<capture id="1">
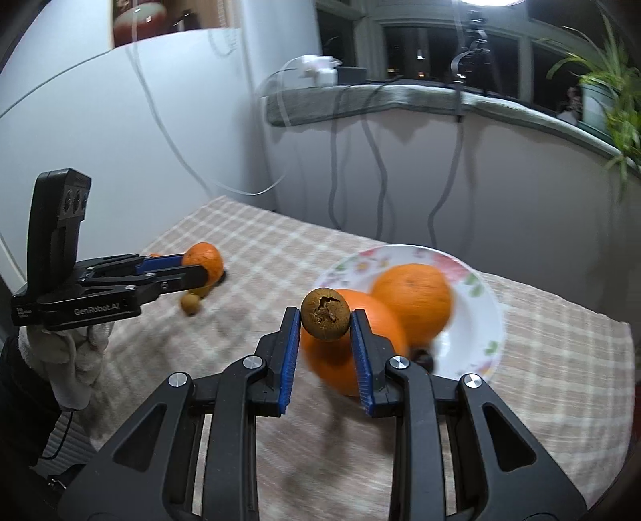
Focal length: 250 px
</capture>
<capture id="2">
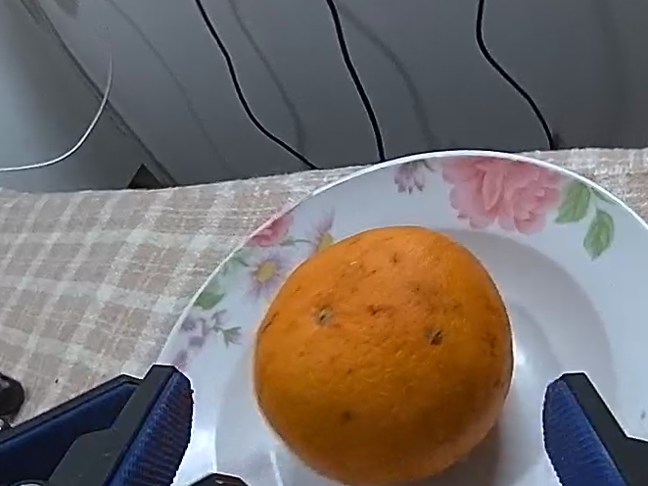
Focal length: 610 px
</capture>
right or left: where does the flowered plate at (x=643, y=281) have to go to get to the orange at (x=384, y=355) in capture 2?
left
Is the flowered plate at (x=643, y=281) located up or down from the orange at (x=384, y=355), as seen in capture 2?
up
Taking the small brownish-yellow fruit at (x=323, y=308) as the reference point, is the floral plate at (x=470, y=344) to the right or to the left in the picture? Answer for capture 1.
right
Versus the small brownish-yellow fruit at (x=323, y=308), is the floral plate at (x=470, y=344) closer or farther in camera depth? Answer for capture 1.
farther
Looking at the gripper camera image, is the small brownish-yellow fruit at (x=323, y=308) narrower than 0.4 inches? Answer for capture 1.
nope
